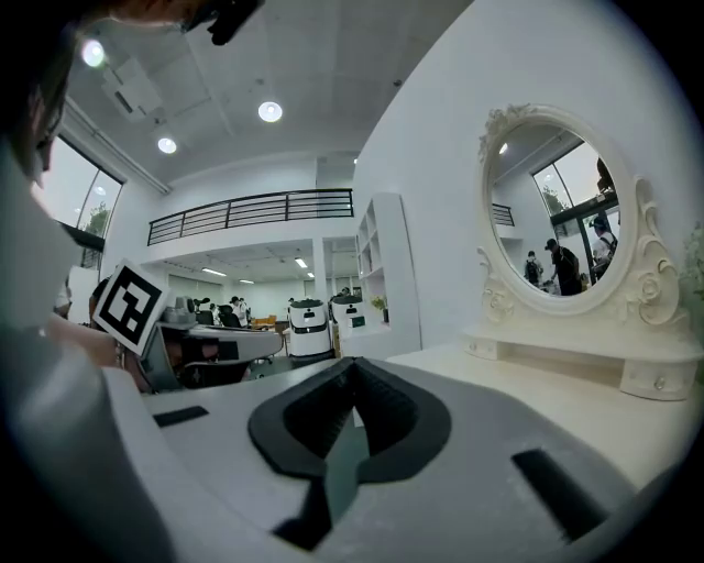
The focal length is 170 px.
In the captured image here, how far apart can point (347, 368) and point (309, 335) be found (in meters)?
2.479

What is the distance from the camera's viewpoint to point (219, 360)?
0.121 metres

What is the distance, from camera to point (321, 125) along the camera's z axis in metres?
3.461

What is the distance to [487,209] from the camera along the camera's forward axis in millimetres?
536

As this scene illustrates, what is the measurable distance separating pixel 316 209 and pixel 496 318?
4.038 metres

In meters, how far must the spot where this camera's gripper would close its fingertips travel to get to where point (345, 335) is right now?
1.176

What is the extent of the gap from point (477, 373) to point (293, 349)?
8.179 feet

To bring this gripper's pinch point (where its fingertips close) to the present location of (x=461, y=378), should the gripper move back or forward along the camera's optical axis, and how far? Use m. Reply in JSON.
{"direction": "forward", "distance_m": 0.283}

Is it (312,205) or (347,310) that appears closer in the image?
(347,310)

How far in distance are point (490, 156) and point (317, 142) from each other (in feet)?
16.052

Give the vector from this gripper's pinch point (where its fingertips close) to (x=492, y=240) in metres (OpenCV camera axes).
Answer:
(0.556, -0.194, 0.427)

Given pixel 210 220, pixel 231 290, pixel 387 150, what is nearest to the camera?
pixel 387 150

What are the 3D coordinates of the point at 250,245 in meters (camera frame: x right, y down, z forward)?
(-2.410, -0.701, 3.452)

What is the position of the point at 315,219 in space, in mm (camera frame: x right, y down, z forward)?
(-903, -1326, 3703)

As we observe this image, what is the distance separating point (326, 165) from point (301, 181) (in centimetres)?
106.2

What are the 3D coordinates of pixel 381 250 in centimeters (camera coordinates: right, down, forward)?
(22.0, -20.6, 130.0)

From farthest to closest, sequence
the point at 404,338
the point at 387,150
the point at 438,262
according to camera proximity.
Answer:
the point at 387,150
the point at 404,338
the point at 438,262

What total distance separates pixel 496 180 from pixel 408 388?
0.807 metres

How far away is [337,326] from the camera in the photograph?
88.83 inches

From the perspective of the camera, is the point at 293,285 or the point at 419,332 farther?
the point at 293,285

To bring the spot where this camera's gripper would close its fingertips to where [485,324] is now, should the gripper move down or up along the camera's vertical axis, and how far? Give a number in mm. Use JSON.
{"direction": "down", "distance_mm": 151}

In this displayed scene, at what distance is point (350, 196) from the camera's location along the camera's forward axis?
4101 mm

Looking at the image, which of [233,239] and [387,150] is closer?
[387,150]

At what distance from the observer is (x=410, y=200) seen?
1.222 m

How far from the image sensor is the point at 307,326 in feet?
7.786

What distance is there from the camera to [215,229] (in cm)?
332.7

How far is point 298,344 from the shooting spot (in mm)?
2308
